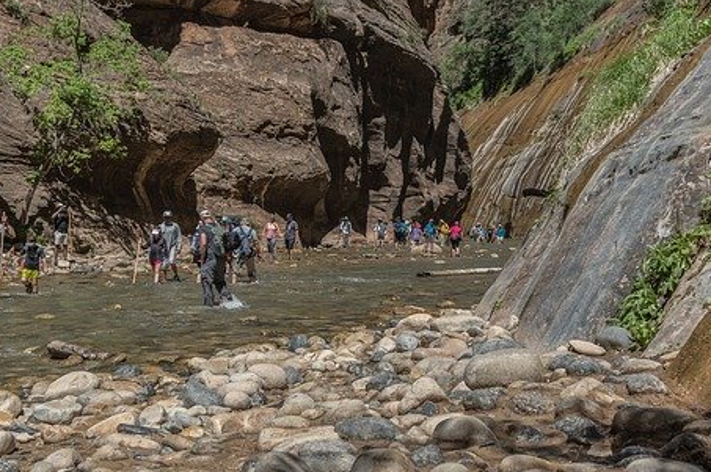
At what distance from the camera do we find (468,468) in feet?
12.4

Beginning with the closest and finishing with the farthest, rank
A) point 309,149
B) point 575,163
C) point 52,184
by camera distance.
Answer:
point 575,163, point 52,184, point 309,149

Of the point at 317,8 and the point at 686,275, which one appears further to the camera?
the point at 317,8

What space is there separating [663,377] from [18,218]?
67.1 ft

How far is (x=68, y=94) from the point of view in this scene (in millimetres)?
22724

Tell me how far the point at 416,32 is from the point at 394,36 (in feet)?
14.3

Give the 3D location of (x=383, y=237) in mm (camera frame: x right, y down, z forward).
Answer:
(1583, 86, 41780)

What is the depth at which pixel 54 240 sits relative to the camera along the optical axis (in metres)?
22.0

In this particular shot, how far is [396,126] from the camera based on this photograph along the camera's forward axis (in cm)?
4427

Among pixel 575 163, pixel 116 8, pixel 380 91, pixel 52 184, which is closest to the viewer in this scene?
pixel 575 163

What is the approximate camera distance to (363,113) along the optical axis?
41.9 m

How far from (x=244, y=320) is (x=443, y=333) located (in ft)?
12.7

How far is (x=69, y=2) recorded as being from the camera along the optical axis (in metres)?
25.9

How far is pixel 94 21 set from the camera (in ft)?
86.9

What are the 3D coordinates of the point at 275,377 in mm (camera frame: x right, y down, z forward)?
(-723, 1277, 6756)

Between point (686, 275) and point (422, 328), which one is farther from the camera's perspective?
point (422, 328)

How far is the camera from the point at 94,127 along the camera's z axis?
23584mm

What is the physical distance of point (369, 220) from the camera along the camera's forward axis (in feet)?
139

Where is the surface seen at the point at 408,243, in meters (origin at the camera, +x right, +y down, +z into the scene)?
(2.93, 0.43, 41.03)

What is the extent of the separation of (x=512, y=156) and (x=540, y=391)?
156ft

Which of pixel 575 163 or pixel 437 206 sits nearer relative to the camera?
pixel 575 163

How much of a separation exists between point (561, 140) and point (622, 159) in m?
38.0

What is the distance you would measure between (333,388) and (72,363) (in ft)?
10.3
